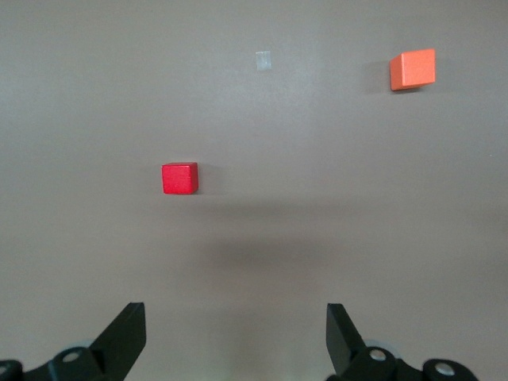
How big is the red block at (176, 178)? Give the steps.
Physical size ≈ 6.0 cm
Opposite edges: (162, 178), (198, 178)
Size in the image = 198 − 162 = 36 px
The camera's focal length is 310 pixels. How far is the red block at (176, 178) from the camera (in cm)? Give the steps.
Depth = focal length × physical size ÷ size in the image = 310 × 6.0 ÷ 36 = 51.7 cm
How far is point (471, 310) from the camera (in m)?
0.57
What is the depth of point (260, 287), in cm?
58.7
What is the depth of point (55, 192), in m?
0.57
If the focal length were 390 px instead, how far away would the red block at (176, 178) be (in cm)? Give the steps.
Depth = focal length × physical size ÷ size in the image = 390 × 6.0 ÷ 36 = 65.0 cm
